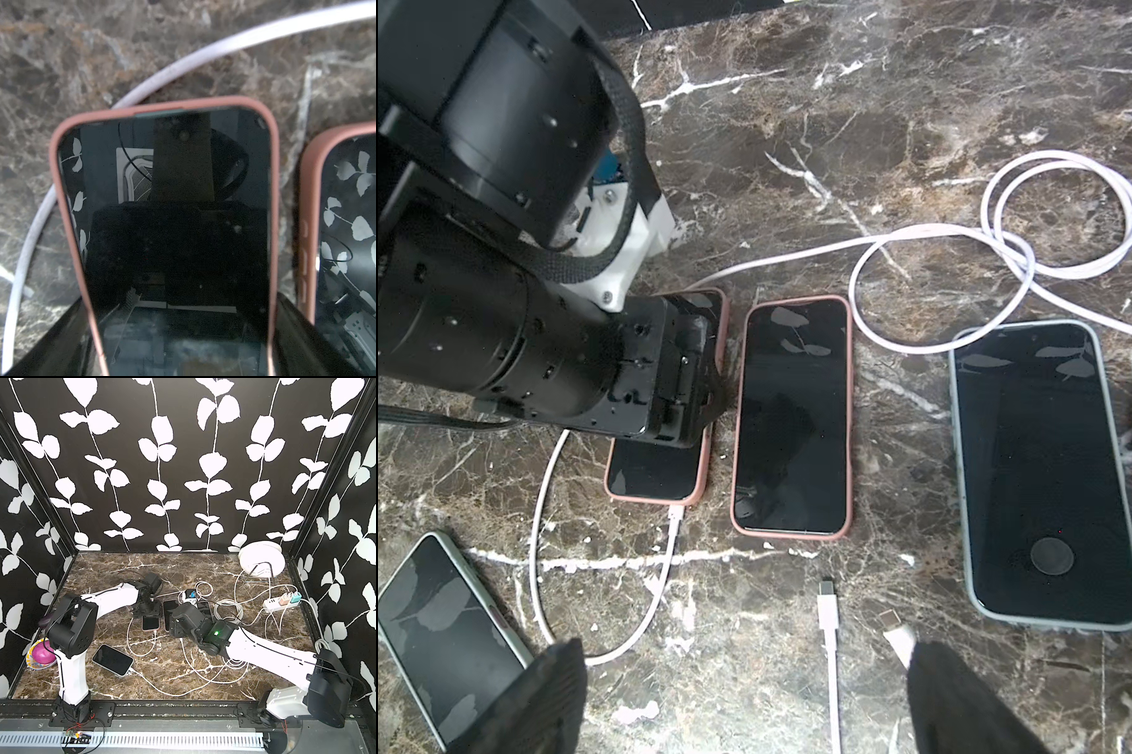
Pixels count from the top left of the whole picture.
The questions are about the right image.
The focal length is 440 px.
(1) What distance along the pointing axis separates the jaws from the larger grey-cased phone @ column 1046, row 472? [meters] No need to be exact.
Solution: 0.13 meters.
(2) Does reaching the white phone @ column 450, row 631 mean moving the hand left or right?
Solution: Left.
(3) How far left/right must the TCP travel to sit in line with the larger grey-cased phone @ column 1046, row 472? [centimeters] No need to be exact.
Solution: 16 centimeters right.
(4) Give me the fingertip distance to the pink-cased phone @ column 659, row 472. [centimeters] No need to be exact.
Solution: 21 centimeters.
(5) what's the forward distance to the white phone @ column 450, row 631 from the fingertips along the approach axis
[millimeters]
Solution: 149 millimeters.
